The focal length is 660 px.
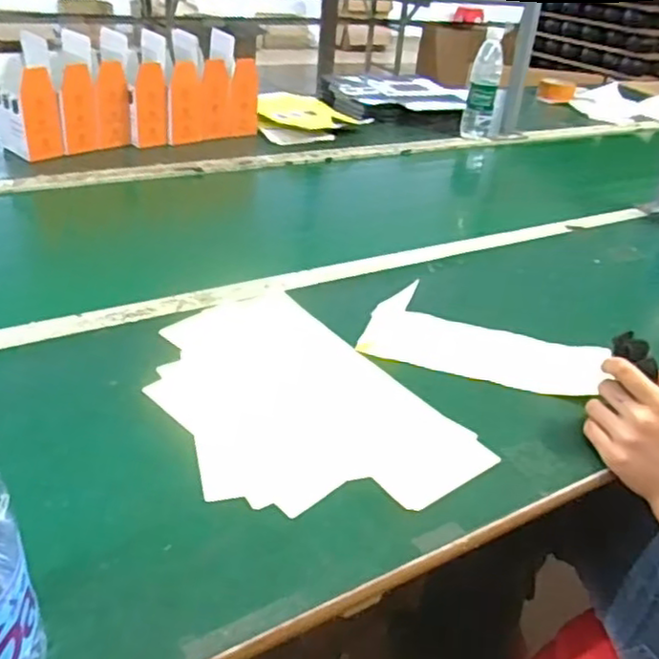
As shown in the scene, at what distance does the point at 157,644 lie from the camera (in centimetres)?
41.0

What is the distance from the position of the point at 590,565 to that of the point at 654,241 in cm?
61.9

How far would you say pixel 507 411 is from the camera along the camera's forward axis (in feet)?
2.098

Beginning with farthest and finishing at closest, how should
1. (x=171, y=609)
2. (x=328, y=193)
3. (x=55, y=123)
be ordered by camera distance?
1. (x=328, y=193)
2. (x=55, y=123)
3. (x=171, y=609)

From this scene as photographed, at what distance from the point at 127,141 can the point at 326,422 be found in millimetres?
856

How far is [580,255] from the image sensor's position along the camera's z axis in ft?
3.221

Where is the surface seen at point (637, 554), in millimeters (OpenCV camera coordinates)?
(334, 244, 710)

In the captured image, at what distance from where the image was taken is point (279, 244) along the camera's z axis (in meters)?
1.502

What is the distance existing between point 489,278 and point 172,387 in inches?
18.01

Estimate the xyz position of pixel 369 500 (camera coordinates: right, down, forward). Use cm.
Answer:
(3.2, 13.7, 52.4)

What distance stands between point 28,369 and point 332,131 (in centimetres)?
92.0

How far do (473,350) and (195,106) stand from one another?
83.2cm

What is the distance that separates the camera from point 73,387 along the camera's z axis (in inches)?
24.12

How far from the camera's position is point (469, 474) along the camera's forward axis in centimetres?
55.7

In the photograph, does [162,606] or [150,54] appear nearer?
[162,606]

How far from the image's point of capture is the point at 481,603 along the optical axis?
1.104 m

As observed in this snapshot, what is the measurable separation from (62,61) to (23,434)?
2.589 feet

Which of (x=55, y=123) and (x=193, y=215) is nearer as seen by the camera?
(x=55, y=123)

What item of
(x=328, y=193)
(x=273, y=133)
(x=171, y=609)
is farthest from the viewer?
(x=328, y=193)

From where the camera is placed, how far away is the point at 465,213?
1.593 m

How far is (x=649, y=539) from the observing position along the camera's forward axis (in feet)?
2.272

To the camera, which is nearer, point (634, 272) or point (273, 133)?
point (634, 272)

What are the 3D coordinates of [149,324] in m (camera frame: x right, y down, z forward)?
(-0.198, -0.006, 0.720)
